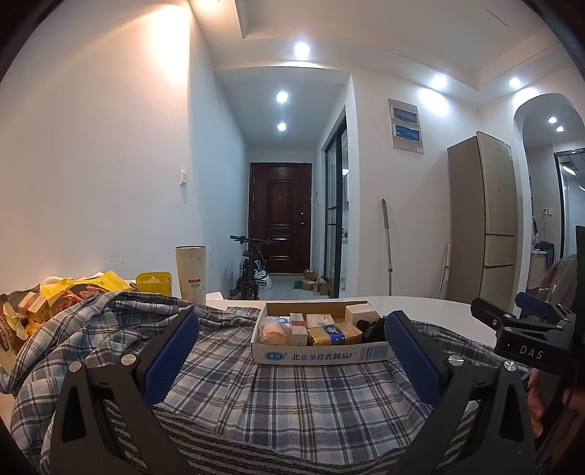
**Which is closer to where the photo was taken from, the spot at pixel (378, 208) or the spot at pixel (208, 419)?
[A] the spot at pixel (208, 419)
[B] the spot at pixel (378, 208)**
A

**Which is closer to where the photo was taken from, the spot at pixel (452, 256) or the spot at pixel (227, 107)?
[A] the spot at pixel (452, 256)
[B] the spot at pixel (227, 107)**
A

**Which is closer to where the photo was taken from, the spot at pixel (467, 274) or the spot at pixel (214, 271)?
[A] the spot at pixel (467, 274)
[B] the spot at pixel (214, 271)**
A

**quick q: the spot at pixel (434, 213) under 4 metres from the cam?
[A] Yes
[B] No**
A

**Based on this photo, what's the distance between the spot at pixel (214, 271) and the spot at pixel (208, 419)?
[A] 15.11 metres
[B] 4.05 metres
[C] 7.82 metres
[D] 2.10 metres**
D

